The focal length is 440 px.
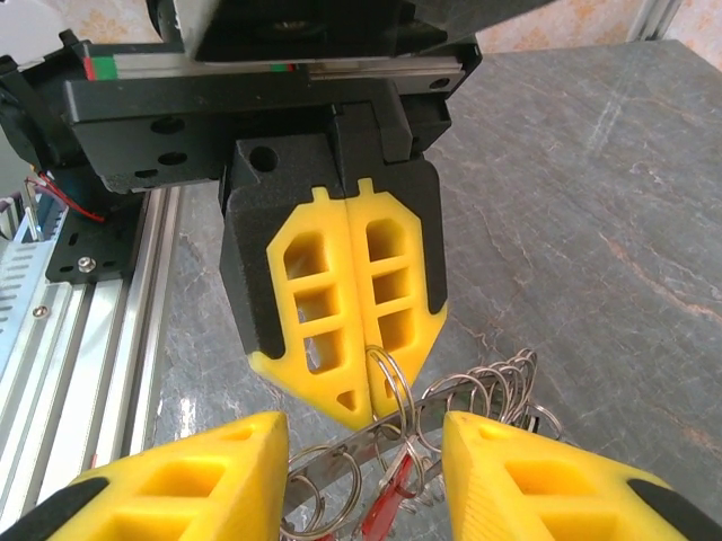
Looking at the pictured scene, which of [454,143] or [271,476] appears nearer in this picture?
[271,476]

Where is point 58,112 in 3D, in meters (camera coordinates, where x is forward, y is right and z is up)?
(0.320, -0.225, 0.113)

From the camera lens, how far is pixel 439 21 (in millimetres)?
83

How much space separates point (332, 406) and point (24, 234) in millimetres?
436

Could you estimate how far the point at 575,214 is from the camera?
42.3 cm

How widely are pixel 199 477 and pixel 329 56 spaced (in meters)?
0.086

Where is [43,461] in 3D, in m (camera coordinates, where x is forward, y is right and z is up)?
(0.283, -0.208, -0.126)

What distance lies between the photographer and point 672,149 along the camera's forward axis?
1.608 ft

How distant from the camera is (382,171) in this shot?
0.108 m

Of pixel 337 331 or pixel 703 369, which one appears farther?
pixel 703 369

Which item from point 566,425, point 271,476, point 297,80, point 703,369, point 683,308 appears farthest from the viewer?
point 683,308

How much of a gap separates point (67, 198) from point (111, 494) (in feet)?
1.328

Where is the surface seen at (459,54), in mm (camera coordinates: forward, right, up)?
(126, 27, 61)

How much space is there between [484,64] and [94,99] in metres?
0.622

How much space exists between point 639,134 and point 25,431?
2.111ft

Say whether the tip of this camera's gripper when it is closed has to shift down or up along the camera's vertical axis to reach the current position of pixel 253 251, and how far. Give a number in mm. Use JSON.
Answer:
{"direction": "up", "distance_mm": 38}

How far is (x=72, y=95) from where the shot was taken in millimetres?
86

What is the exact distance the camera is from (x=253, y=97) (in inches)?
3.78

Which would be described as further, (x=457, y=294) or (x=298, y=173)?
(x=457, y=294)

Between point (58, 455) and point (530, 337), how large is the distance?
33.9 centimetres

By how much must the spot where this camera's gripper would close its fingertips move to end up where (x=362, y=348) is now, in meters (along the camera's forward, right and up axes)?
(0.018, -0.001, 0.015)

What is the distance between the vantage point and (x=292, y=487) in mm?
107

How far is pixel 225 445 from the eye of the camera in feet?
0.243

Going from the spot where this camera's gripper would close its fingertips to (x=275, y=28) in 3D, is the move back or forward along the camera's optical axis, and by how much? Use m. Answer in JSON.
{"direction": "back", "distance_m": 0.018}

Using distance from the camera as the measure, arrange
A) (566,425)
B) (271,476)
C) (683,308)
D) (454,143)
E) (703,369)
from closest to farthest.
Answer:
(271,476) → (566,425) → (703,369) → (683,308) → (454,143)

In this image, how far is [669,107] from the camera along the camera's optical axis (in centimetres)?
54.4

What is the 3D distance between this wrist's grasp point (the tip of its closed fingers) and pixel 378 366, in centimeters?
2.3
